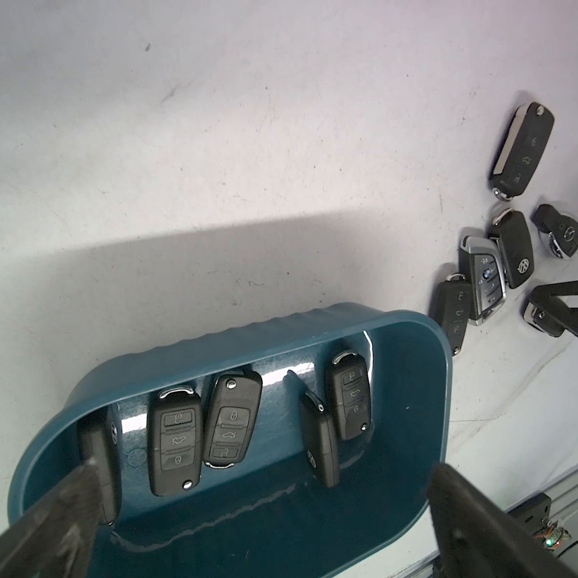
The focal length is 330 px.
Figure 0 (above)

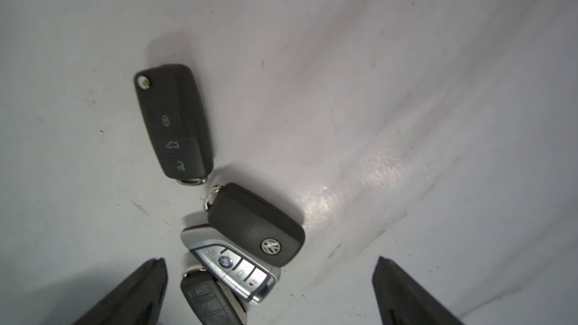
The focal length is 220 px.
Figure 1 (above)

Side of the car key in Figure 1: left.
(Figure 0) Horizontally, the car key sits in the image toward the left.
